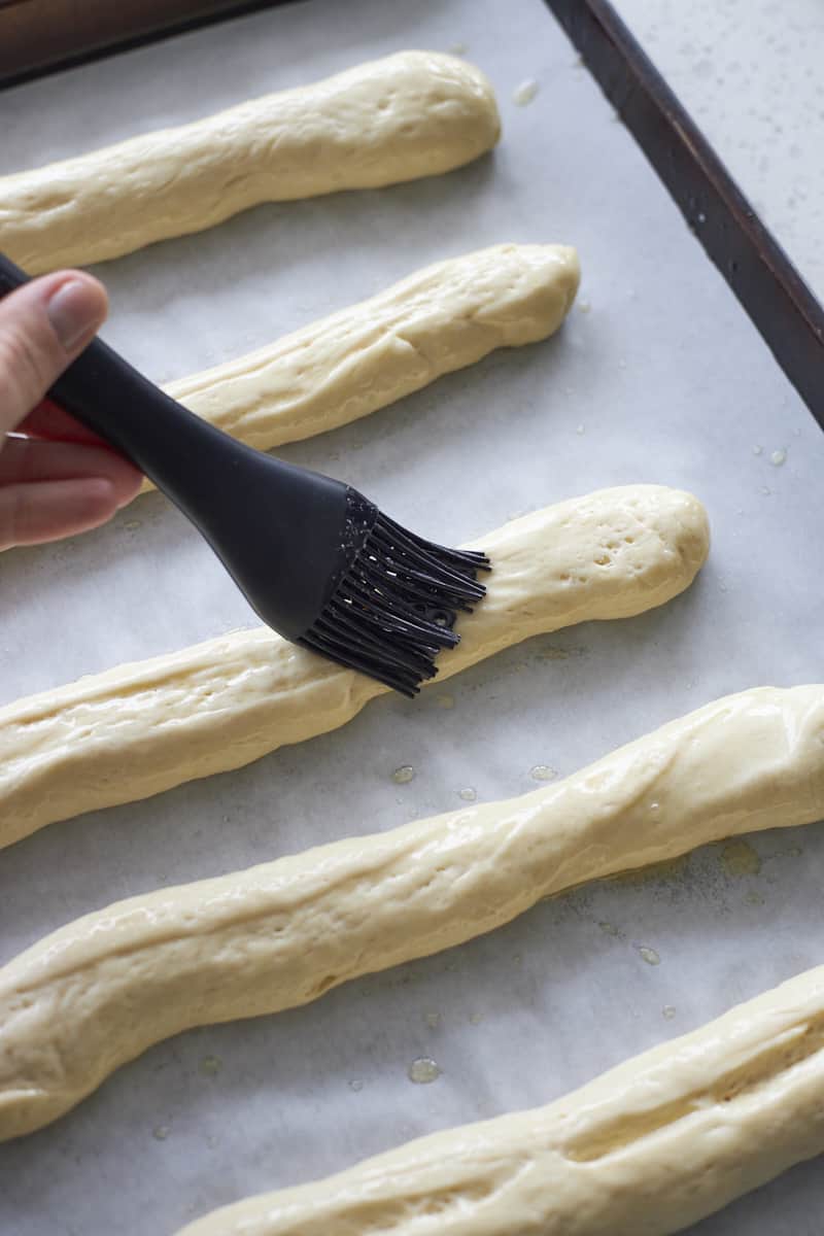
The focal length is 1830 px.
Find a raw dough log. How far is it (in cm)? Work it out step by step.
Position in the image: (389, 345)
Edge pixels: (144, 486), (578, 267)
Span in the image = √((578 − 144)² + (486 − 267)²) = 486 px
Real span ≈ 12.5 cm
Distance = focal length × real span / span in the image = 1830 × 12.5 / 486 = 47.1 cm
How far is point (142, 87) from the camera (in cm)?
51.6
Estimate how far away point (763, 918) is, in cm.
42.4
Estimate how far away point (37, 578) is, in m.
0.458
